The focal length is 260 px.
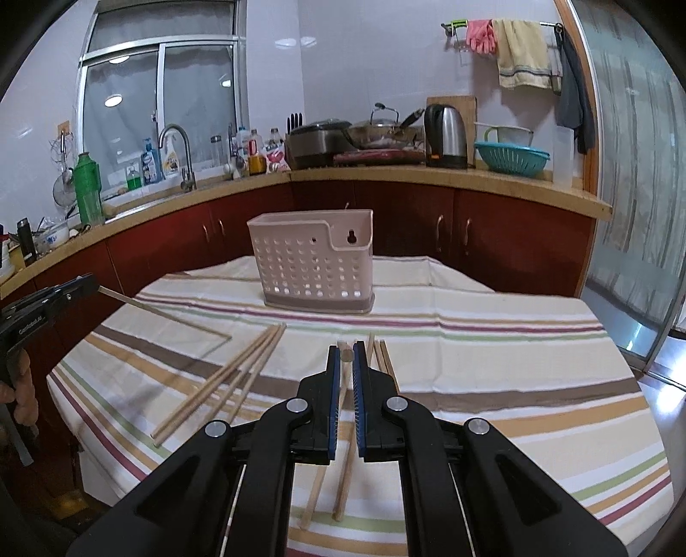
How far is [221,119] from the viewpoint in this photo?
51.74 inches

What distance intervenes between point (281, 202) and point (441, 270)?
2.526 ft

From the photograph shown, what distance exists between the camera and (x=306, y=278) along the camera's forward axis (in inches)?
15.53

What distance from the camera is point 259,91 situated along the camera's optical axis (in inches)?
49.96

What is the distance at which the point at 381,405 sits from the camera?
74 millimetres

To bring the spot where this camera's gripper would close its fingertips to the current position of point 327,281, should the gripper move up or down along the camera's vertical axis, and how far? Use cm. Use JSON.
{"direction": "up", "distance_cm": 4.8}

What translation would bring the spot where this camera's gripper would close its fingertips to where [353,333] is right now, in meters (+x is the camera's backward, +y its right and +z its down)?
(-0.233, 0.011, 0.025)

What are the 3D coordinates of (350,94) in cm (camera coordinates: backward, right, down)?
(-126.3, 3.6, -116.7)

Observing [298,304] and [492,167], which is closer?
[298,304]

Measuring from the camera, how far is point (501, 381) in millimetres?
254

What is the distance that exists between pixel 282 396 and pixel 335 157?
1000 mm

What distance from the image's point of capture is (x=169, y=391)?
0.27 meters

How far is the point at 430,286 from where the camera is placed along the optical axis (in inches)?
17.40

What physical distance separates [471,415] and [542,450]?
9.1 cm

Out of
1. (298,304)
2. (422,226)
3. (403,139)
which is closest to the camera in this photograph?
(298,304)

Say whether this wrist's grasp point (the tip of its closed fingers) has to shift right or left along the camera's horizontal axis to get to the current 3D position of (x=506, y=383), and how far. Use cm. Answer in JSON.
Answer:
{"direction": "right", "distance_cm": 18.6}

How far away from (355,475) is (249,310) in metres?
0.33

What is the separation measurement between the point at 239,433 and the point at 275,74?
6.454 feet

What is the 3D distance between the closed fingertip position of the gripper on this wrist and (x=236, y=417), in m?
0.19

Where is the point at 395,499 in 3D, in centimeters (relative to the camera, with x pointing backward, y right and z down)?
(-16.1, 4.1, 17.1)

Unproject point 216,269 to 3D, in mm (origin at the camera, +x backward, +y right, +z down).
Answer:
(-662, -350, -55)

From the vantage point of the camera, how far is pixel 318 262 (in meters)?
0.37

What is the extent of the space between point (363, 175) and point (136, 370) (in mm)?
782

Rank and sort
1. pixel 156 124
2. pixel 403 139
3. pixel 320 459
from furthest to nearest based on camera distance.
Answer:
1. pixel 156 124
2. pixel 403 139
3. pixel 320 459

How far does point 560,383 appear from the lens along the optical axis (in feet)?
0.74

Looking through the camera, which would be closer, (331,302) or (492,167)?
(331,302)
